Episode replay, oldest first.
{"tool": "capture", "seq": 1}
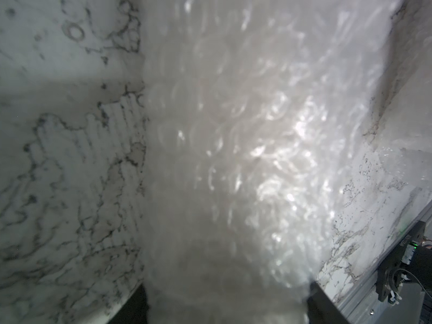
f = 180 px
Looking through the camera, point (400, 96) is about 17.8 cm away.
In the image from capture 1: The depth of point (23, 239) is 6.9 cm.
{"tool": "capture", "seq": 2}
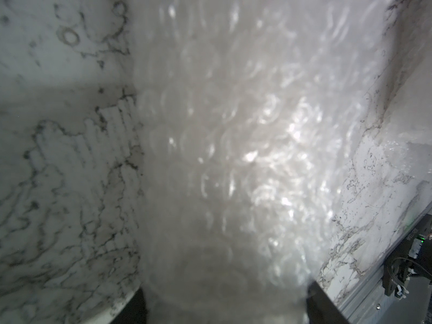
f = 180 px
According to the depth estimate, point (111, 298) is 8.9 cm from the camera.
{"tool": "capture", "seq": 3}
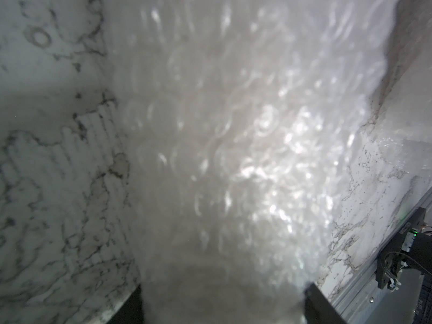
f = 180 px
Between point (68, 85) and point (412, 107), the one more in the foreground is point (68, 85).
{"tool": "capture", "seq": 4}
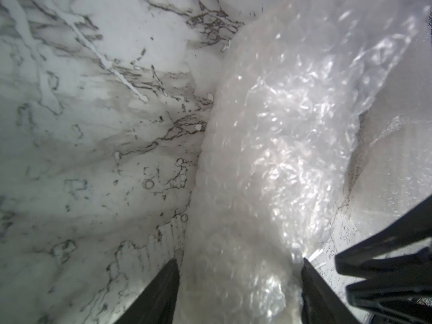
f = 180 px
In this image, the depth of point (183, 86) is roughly 11.3 cm.
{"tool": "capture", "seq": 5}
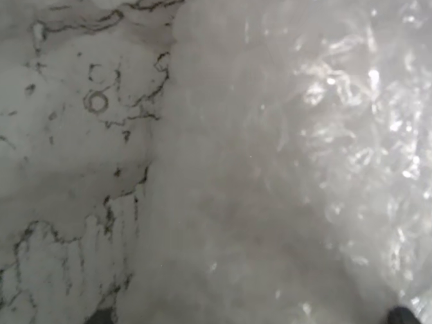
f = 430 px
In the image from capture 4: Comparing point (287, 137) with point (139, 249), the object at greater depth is point (139, 249).
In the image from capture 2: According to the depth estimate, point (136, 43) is 7.3 cm from the camera.
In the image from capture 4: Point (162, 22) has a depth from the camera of 10.6 cm.
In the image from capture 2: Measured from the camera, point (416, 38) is 16.9 cm away.
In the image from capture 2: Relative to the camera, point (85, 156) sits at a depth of 7.3 cm.
